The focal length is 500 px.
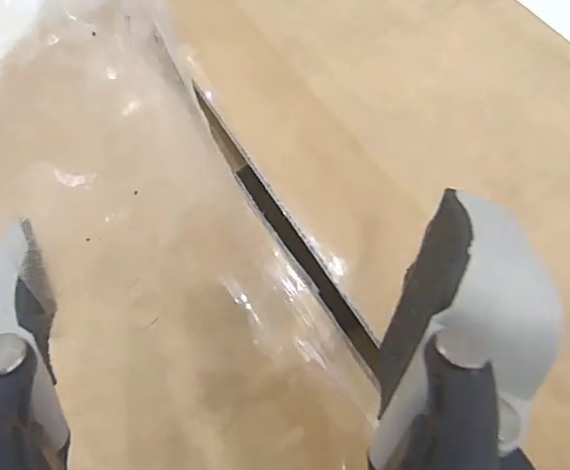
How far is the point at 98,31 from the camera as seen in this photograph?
8.98 inches

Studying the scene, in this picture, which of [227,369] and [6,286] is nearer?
[6,286]

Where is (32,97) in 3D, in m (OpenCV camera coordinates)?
(-0.121, -0.066, 0.224)

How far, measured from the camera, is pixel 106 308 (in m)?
0.182

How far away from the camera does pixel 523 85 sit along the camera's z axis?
0.180 meters

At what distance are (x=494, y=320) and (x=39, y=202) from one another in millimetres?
184

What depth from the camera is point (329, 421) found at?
0.156 metres

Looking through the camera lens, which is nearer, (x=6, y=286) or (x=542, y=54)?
(x=6, y=286)

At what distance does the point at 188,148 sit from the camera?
19.7 centimetres

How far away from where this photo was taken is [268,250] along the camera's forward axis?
0.178 m

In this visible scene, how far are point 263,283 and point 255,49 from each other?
10.1cm

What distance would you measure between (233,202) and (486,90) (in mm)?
100

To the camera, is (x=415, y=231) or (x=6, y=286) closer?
(x=6, y=286)

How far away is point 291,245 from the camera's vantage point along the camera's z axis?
0.187 metres

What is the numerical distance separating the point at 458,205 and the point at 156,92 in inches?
5.78

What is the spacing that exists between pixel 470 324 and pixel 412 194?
9.4cm

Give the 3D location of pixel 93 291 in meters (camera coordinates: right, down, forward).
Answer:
(-0.074, 0.021, 0.185)

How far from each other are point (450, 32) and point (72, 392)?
0.195 m

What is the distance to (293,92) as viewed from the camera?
0.198m

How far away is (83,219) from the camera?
0.196 m

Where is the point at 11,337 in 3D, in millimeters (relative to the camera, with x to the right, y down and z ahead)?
(-48, 18, 84)
